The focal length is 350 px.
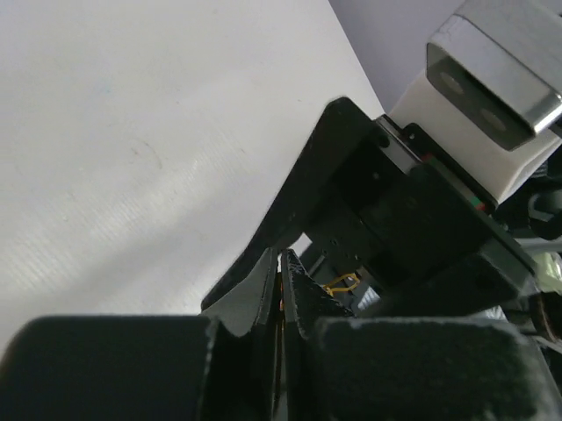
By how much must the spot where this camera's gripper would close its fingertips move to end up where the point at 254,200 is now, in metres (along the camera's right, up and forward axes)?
(-0.032, 0.039, 0.301)

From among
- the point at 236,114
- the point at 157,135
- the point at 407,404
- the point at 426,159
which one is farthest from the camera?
the point at 236,114

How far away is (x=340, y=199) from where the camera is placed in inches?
6.15

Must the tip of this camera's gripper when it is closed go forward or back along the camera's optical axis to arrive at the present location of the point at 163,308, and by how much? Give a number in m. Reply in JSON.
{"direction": "forward", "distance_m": 0.211}

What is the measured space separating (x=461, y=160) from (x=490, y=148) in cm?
1.2

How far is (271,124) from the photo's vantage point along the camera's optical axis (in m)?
0.489

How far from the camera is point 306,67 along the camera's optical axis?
1.842 feet

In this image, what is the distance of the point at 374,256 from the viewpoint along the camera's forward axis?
0.163 m

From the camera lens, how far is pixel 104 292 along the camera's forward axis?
1.073 ft

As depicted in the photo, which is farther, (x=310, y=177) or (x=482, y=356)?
(x=310, y=177)

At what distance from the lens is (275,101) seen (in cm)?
50.1

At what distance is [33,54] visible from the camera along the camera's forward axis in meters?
0.316

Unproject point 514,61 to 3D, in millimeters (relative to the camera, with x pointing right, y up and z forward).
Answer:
(64, 43, 92)

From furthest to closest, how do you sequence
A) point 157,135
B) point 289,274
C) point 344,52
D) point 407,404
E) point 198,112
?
point 344,52, point 198,112, point 157,135, point 289,274, point 407,404

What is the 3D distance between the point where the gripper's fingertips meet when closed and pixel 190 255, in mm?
257

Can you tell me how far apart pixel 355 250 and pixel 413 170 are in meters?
0.053

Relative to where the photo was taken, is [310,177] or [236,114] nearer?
[310,177]

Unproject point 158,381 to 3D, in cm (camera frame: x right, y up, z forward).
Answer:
(-1.1, -1.4, 3.0)

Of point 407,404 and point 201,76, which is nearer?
point 407,404

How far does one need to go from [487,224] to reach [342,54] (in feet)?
1.976

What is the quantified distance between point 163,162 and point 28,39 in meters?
0.160

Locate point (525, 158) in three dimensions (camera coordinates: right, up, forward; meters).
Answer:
(0.083, 0.020, 0.115)

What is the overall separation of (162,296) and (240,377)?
338 mm

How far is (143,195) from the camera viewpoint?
36.0 cm

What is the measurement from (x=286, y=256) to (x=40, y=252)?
10.65 inches

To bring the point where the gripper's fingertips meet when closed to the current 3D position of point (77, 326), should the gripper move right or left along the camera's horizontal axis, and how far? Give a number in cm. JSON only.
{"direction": "left", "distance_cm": 1.8}

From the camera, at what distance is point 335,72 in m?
0.610
